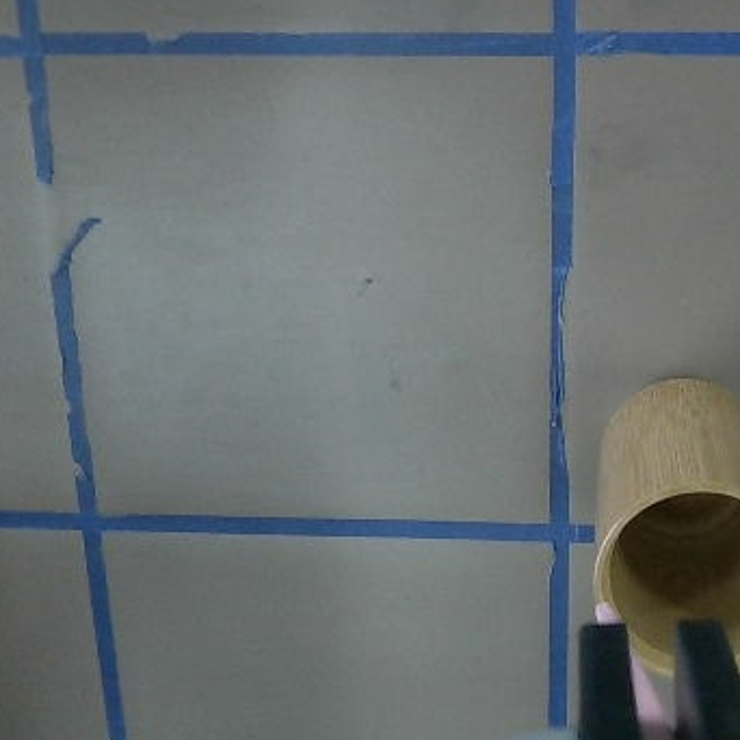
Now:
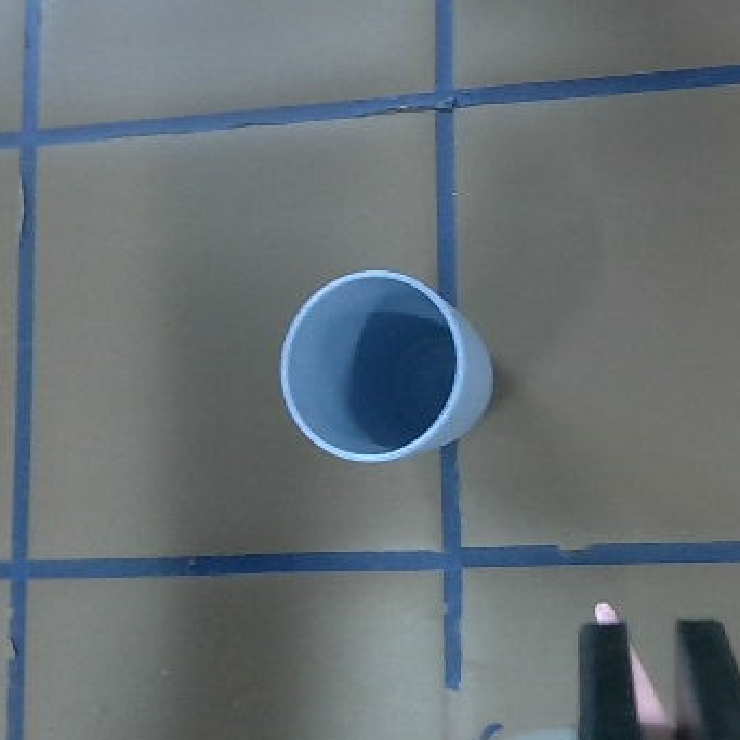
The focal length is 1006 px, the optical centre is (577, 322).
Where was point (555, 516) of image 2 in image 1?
out of view
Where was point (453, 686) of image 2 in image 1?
[45, 180]
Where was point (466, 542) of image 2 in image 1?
[45, 26]
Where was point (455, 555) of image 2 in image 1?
[34, 40]
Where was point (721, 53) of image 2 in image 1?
out of view
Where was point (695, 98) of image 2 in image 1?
out of view
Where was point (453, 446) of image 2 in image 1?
out of view
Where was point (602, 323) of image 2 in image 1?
out of view
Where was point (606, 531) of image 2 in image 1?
[196, 18]
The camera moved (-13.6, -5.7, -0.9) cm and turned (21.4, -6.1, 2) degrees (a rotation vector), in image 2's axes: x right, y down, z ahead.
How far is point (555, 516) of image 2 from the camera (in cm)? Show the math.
In image 1: out of view, so can't triangulate
Depth ≈ 49.8 cm
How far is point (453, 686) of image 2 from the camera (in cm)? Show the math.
In image 1: (45, 180)
Lens distortion: small
Corrected for the turn = (45, 180) rotated by (-21.4, 6.1, -2) degrees = (169, 576)
Shift in x = 169 − 453 = -284 px
Pixels from centre = 169 − 577 = -408 px
Depth = (focal length × move right − pixels from centre × move ahead) ÷ shift = (1006 × (-13.6) − (-408) × (-0.9)) ÷ (-284) = (-13681.6 − 367.2) ÷ (-284) = -14048.8 ÷ (-284) = 49.5 cm
